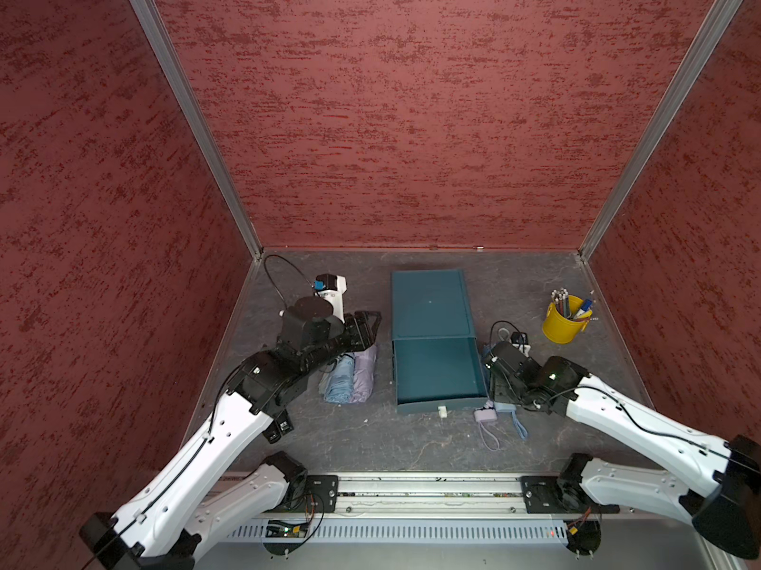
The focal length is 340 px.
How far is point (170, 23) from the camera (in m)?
0.75
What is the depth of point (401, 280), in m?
0.86
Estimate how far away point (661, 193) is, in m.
0.91
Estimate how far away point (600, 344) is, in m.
1.00
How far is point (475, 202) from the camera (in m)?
1.11
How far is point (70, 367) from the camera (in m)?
0.58
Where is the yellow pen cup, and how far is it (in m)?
(561, 329), 0.951 m
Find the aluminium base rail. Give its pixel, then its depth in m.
(317, 498), 0.742 m
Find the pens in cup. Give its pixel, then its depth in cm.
(560, 296), 89.4 cm
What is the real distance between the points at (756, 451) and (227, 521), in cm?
71.2
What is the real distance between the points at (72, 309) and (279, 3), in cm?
70.8
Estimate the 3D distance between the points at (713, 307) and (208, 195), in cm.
129.3
